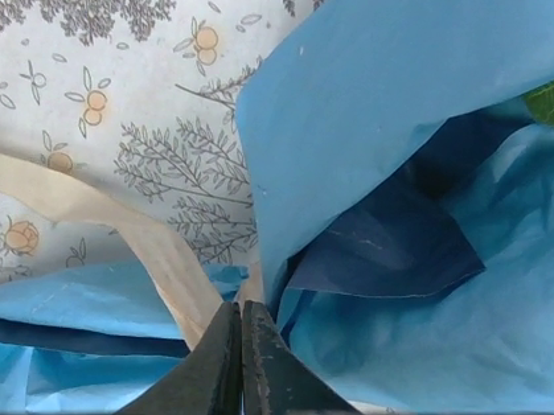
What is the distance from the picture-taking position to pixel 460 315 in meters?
0.156

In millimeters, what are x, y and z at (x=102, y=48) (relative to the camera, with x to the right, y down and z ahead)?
(-83, -75, 271)

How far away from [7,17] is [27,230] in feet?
0.343

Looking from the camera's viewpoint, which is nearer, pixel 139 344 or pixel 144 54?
pixel 139 344

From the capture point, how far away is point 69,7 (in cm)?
27.2

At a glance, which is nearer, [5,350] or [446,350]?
[446,350]

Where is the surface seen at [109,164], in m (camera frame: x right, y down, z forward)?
(-0.082, -0.021, 0.276)

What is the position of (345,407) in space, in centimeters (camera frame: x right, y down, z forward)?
(0.9, 2.8, 7.7)

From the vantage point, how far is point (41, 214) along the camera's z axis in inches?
11.11

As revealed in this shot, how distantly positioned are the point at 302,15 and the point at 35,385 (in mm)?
207

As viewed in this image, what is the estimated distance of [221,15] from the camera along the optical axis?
0.263 m

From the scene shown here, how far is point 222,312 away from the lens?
129mm

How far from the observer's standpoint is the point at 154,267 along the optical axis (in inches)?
9.65

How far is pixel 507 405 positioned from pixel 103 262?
0.647 feet

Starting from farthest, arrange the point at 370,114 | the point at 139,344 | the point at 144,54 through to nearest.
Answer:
the point at 144,54 > the point at 139,344 > the point at 370,114

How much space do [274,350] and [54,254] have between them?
0.700 ft

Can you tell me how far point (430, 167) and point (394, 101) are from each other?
5.3 centimetres

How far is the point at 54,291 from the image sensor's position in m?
0.244

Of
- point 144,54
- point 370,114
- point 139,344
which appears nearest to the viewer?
point 370,114

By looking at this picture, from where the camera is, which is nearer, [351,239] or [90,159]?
[351,239]

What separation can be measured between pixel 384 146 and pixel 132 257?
17.1cm

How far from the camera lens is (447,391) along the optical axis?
0.158 metres

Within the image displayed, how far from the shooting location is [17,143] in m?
0.281
